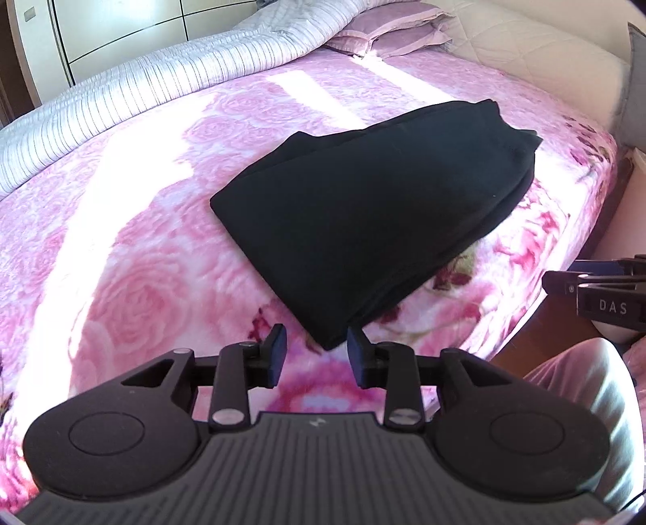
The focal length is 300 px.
Taking 20 inches as the threshold, is the surface at (154, 104) beyond it from the camera? True or false? true
Along the viewing direction, how far away is the surface at (273, 72)? 28.4 inches
whats closer to the camera the surface at (452, 175) or the surface at (316, 116) the surface at (452, 175)
